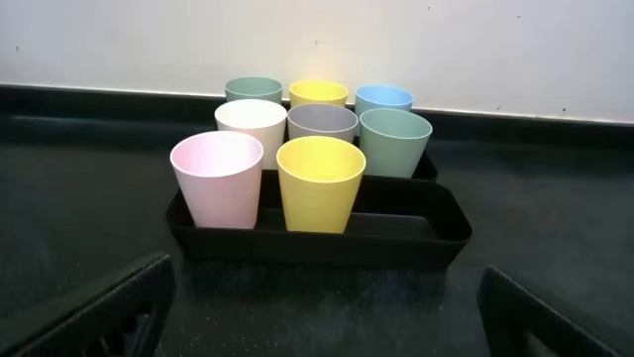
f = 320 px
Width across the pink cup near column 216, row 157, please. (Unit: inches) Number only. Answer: 2.5
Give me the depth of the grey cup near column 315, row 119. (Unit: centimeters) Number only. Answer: 38.6
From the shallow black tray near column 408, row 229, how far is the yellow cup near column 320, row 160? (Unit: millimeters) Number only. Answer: 121
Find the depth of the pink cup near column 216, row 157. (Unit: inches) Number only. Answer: 11.7
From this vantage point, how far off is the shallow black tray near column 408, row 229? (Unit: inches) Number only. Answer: 13.3
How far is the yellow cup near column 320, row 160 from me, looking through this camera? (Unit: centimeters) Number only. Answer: 30.7
